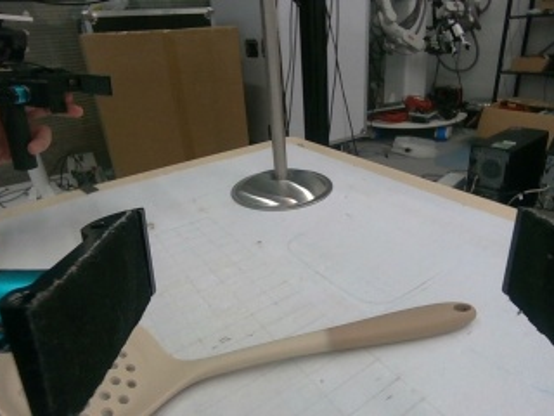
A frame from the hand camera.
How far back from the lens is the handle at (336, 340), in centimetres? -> about 26.9 cm
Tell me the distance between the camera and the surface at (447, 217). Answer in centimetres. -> about 43.9 cm
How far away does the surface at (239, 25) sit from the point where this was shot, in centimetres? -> about 219.1 cm
